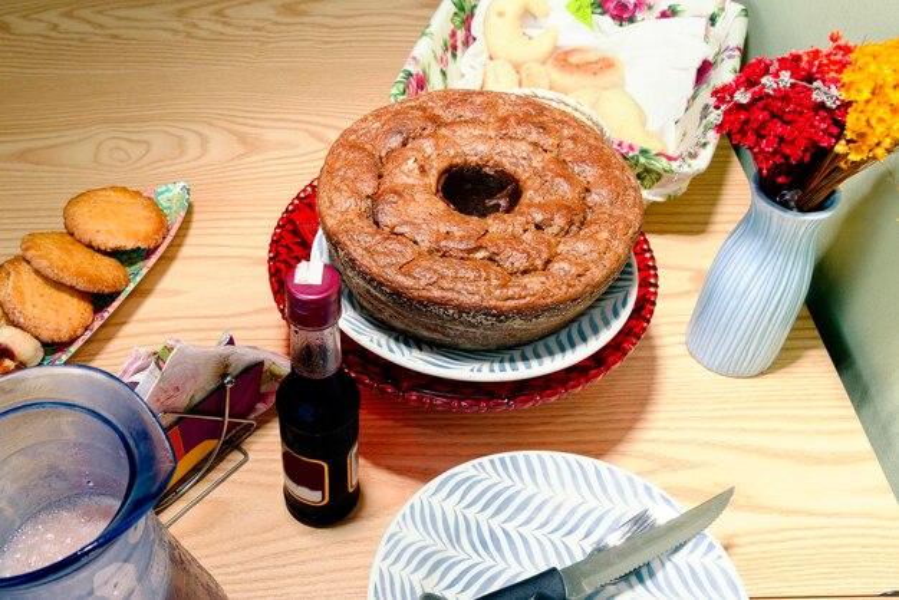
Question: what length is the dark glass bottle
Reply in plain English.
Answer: Approximately 6.9 inches.

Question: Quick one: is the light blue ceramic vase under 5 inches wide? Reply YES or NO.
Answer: YES.

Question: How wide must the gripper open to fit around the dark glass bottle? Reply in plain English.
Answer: My estimate is 2.1 inches.

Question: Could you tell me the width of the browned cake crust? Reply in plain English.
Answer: Probably around 9.8 inches.

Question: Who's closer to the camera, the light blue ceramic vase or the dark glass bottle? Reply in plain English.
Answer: The dark glass bottle is the nearer one.

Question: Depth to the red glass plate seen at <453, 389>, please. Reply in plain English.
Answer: Around 34.6 inches.

